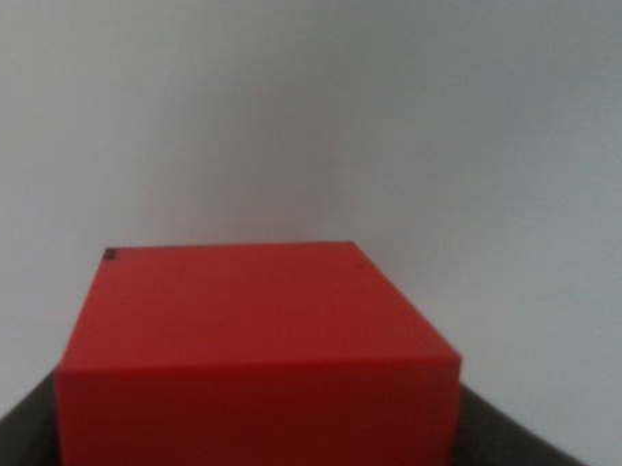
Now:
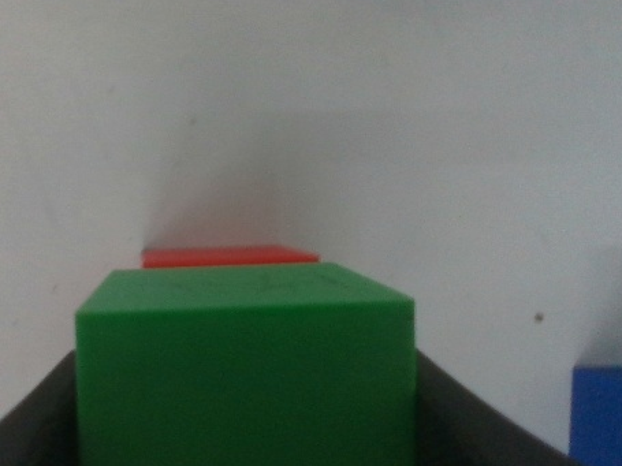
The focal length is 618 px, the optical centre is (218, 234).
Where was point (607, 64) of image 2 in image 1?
out of view
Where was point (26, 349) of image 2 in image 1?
out of view
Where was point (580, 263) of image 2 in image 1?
out of view
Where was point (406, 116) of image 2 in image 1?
out of view
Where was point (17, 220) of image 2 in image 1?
out of view
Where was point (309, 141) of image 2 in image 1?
out of view
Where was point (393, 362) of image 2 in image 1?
on the gripper
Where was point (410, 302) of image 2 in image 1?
moved
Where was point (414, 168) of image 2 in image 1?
out of view
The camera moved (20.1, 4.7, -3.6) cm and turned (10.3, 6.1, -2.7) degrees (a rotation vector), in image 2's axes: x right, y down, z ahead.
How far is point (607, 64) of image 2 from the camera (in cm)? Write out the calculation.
Match in image 1: out of view, so can't triangulate
Estimated depth ≈ 24.3 cm
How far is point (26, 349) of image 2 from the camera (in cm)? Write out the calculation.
Match in image 1: out of view, so can't triangulate
Estimated depth ≈ 21.2 cm
